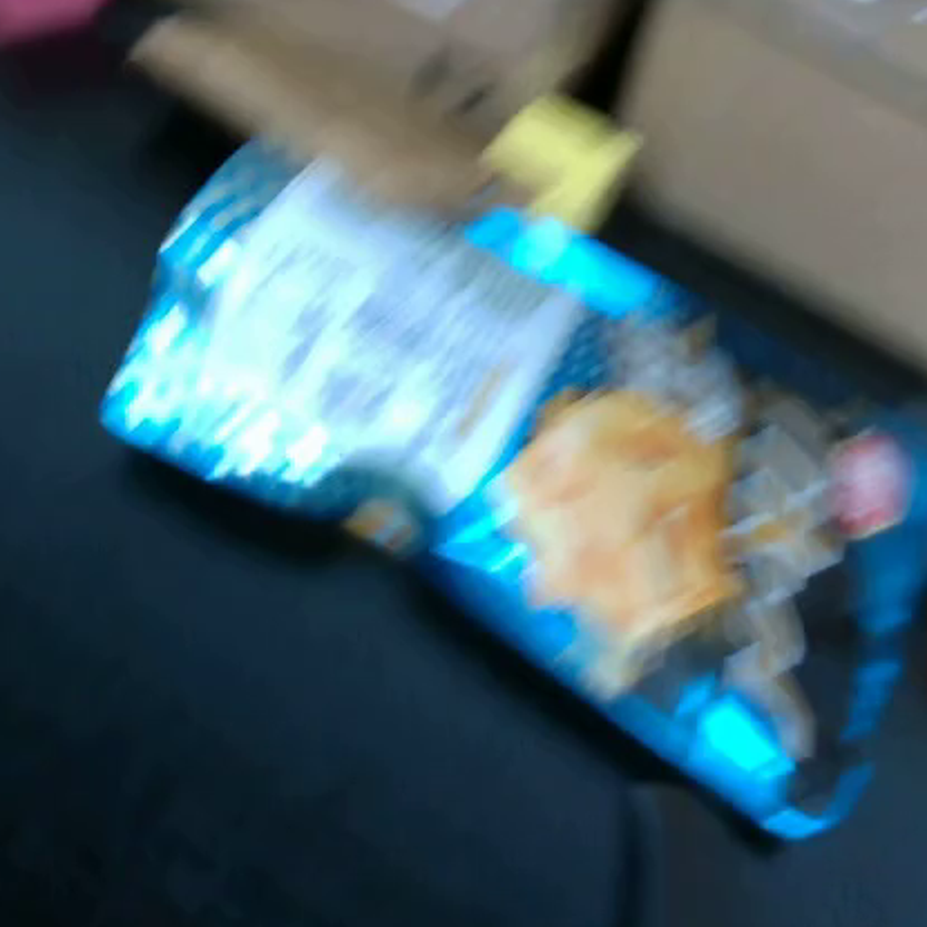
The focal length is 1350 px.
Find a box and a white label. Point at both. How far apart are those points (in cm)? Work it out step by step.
Box: at (852, 115), depth ≈ 39.0 cm
White label: at (385, 331), depth ≈ 37.1 cm
Difference in the image plane ≈ 14.8 cm
Depth difference = 39.0 - 37.1 = 1.9 cm
Straight-line distance = sqrt(difference in the image plane^2 + depth difference^2) = sqrt(14.8^2 + 1.9^2) = 14.9 cm
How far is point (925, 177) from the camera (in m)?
0.39
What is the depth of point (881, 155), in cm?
39.6
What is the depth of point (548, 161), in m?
0.43
